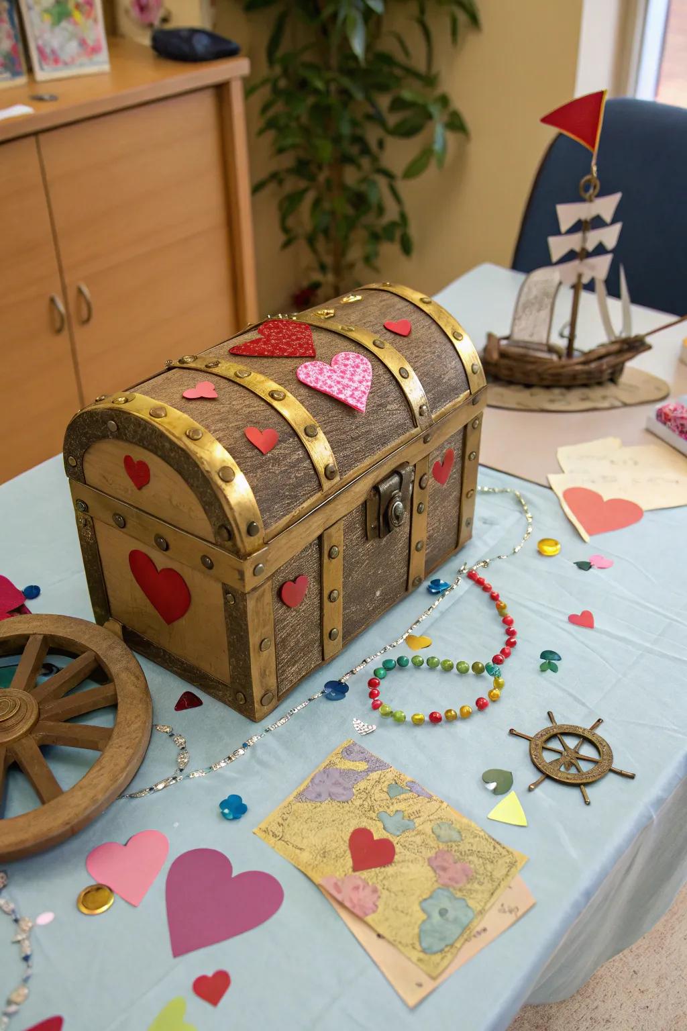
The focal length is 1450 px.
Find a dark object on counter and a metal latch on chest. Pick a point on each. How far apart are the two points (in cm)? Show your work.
Dark object on counter: at (192, 44), depth ≈ 221.5 cm
Metal latch on chest: at (390, 502), depth ≈ 130.7 cm
Gap in the image plane ≈ 75.8 cm
Depth gap = 221.5 - 130.7 = 90.8 cm
Straight-line distance = √(gap in the image plane² + depth gap²) = √(75.8² + 90.8²) = 118.3 cm
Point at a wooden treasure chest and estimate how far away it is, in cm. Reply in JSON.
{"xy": [280, 490], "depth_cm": 119.5}
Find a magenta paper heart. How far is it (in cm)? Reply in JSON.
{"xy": [215, 900], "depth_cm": 110.4}
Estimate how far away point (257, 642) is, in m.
1.208
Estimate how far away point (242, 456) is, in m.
1.181
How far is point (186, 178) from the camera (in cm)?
232.1
